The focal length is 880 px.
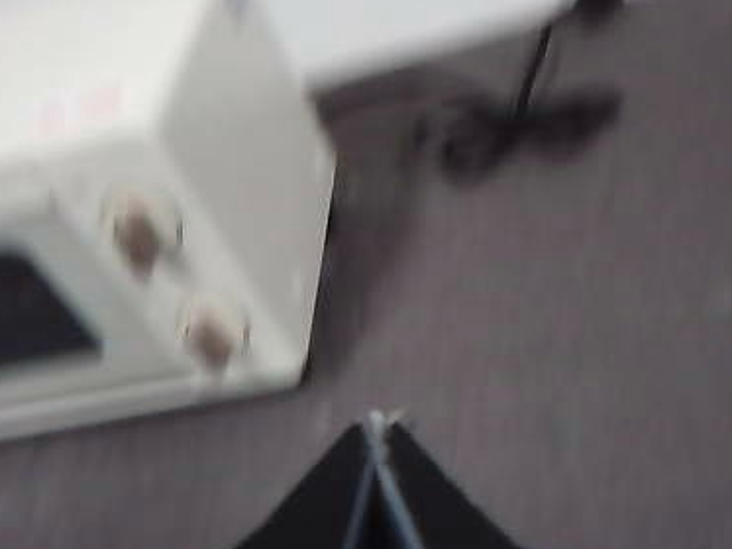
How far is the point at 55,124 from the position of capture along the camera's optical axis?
0.39 m

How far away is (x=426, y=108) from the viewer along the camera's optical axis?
0.70 meters

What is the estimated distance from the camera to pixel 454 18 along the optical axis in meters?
0.79

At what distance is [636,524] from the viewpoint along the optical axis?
1.280 ft

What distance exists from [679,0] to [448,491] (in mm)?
677

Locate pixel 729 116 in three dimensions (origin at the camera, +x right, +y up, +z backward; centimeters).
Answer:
(23.5, 10.2, -57.1)

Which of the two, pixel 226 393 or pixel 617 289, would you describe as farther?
pixel 226 393

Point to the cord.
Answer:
[521, 122]

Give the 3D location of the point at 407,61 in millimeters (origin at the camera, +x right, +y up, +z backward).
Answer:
(36, 185, -768)

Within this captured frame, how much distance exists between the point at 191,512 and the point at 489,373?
0.580 ft

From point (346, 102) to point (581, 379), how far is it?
37.6cm

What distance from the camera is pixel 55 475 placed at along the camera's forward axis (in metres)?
0.53

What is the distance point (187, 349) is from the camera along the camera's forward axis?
18.39 inches

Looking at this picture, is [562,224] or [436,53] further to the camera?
[436,53]

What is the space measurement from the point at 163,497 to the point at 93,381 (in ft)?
0.25

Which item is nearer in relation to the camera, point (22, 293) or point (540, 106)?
point (22, 293)

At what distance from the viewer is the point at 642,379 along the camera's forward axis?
0.44 meters

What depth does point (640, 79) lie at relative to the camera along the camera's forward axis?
0.63 meters

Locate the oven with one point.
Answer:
[30, 255]
